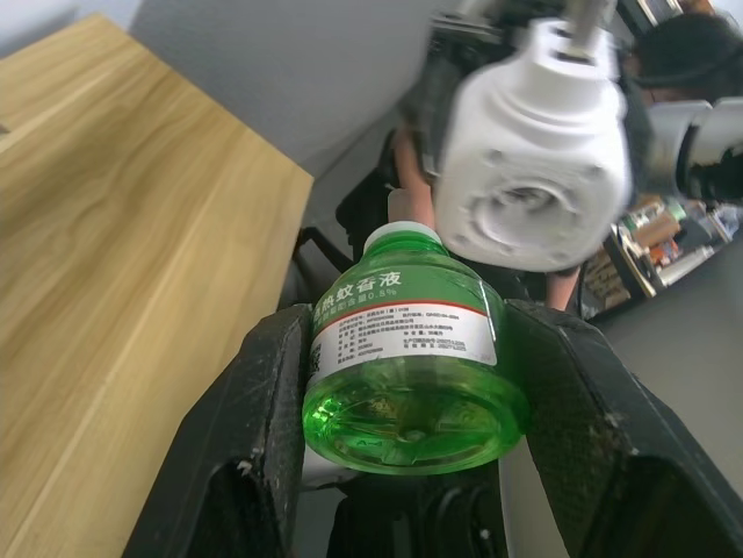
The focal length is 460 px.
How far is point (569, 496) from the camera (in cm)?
6.7
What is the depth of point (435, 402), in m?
0.076
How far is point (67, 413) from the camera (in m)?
0.311
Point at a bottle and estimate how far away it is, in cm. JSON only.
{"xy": [406, 362], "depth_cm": 7.3}
